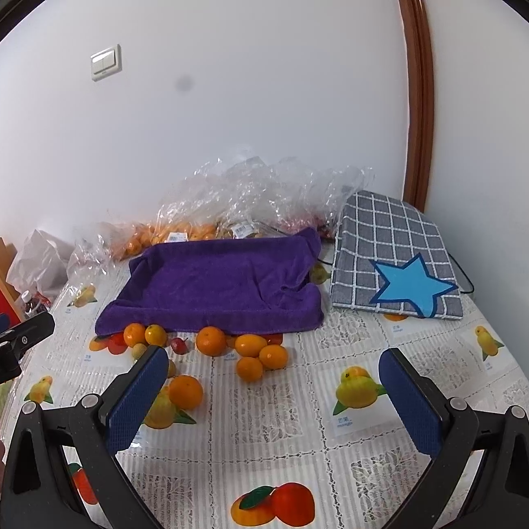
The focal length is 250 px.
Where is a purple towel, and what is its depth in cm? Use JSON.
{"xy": [248, 285], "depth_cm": 43.6}
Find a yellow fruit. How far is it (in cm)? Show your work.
Location: (273, 357)
Edges: (259, 357), (288, 357)
Span in the image = 288 - 259 = 29 px
True span ≈ 3.7 cm
Depth = focal length * true span / span in the image = 250 * 3.7 / 29 = 31.9 cm
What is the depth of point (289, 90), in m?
0.483
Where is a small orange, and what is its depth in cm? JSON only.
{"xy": [185, 390], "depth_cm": 25.3}
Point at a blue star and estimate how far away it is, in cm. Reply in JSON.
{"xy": [409, 283], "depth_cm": 38.6}
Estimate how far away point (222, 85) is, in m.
0.459
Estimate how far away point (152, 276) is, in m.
0.476
